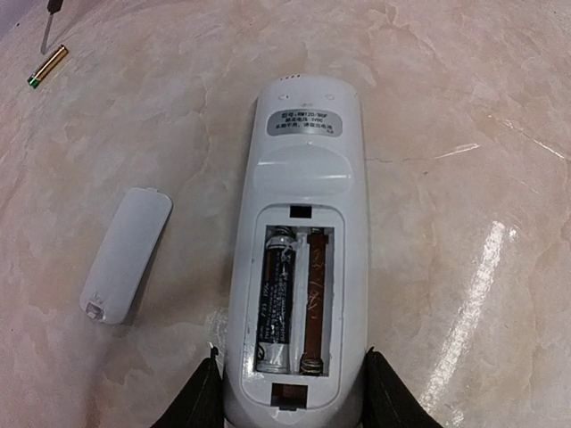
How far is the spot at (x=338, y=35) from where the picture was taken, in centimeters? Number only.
15.8

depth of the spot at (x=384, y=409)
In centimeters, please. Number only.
6.4

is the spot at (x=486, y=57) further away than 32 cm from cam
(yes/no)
No

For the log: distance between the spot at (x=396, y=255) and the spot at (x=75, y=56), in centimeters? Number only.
26.6

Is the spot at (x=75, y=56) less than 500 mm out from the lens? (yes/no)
Yes

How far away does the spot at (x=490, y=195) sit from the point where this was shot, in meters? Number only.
0.116

